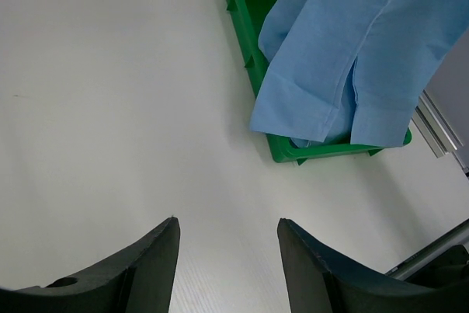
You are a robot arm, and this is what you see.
fingertips to the green tray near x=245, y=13, forward component along the gripper's pointing direction only (centimetres)? Roughly is fine. The approach-axis offset between the TCP and the green tray is 44 centimetres.
Should the jaws be shifted right to match up with the green tray? Answer yes or no. yes
